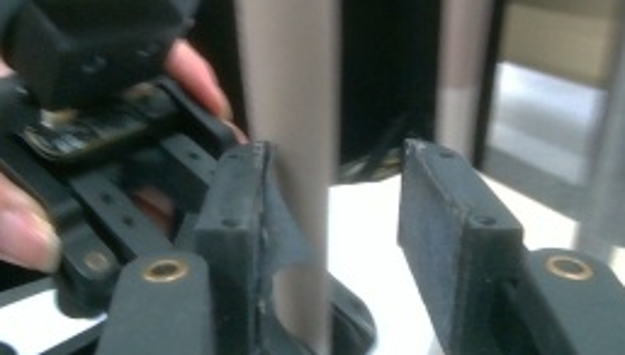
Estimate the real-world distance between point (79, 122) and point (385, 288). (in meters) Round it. Somewhere around 0.39 m.
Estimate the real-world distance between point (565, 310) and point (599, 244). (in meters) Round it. Somewhere around 0.18 m.
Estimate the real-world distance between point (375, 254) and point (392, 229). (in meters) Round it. Somewhere around 0.05 m.
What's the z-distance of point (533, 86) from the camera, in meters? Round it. About 2.38 m.
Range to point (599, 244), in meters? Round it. I'd say 0.22 m.
